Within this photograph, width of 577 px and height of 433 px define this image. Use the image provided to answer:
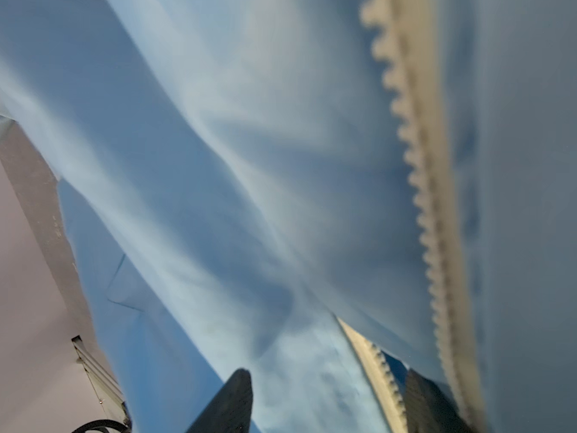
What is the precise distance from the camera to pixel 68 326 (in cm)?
64.5

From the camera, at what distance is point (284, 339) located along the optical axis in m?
0.113

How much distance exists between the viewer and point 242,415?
9.4cm

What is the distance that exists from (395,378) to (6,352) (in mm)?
744

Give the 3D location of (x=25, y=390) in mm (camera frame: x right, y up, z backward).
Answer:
(-493, -312, -622)

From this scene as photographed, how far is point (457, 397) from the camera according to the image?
7.1cm

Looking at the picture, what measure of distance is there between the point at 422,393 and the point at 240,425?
0.186ft

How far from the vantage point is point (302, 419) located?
116mm

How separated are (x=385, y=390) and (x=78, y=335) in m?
0.748

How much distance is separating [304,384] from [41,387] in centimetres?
76.1

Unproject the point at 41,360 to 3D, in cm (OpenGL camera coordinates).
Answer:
(-47.0, -26.2, -62.8)

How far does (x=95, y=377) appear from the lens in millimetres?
646

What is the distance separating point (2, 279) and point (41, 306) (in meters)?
0.076

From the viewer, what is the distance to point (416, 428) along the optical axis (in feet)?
0.213

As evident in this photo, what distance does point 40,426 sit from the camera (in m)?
0.652

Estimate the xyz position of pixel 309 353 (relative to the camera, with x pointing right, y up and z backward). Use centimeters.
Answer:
(0.9, -4.9, -10.9)

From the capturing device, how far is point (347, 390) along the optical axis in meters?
0.105

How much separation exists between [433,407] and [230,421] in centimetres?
5.6
